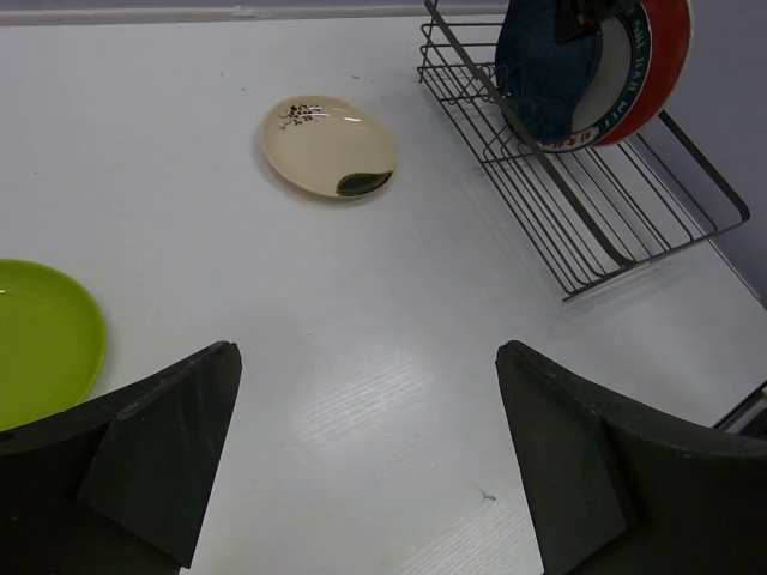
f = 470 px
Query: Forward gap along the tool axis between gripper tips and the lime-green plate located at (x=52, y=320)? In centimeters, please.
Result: In the gripper's forward direction, the gap from the tips to the lime-green plate measures 12.8 cm.
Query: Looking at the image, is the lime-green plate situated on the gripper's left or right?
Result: From the hand's current position, the lime-green plate is to the left.
